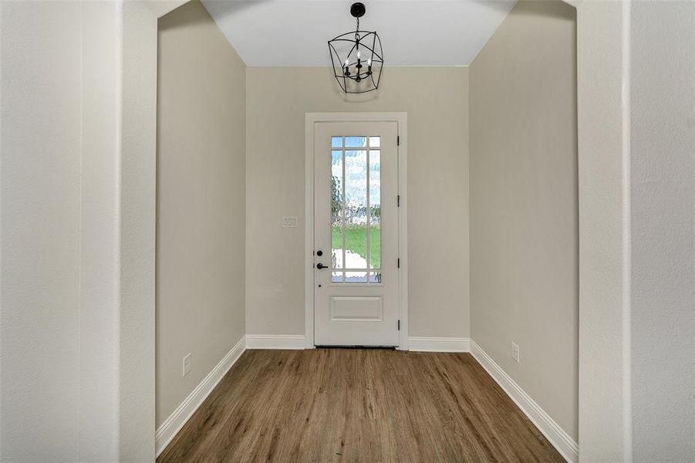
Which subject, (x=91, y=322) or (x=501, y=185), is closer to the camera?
(x=91, y=322)

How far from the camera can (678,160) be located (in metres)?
1.12

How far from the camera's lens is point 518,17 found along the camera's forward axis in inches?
79.8

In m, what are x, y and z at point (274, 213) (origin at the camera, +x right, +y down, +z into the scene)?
(-0.74, -0.18, 2.91)

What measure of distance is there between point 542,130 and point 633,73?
2.23 feet

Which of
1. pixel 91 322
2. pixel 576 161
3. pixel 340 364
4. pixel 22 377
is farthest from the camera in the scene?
pixel 340 364

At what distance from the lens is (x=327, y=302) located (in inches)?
114

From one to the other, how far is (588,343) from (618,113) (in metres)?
0.96

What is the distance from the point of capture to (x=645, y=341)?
110cm

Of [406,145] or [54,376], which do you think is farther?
[406,145]

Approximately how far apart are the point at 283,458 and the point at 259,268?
1697 millimetres

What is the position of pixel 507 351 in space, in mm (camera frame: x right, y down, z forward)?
(1206, 901, 2152)

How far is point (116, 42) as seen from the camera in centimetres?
121

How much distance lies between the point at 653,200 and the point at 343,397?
6.64ft

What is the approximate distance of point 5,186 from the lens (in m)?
0.96

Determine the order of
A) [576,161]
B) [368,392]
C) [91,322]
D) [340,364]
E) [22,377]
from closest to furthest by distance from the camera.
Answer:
[22,377] < [91,322] < [576,161] < [368,392] < [340,364]

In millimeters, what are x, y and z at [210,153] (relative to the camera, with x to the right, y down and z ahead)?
(-1051, -593, 2191)

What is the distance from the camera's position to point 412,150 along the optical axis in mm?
2877

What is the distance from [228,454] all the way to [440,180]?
268cm

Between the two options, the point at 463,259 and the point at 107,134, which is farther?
the point at 463,259

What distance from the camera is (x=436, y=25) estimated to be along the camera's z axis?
2.29 meters

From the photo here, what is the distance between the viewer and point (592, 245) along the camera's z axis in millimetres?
1229

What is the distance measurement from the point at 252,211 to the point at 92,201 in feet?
5.59
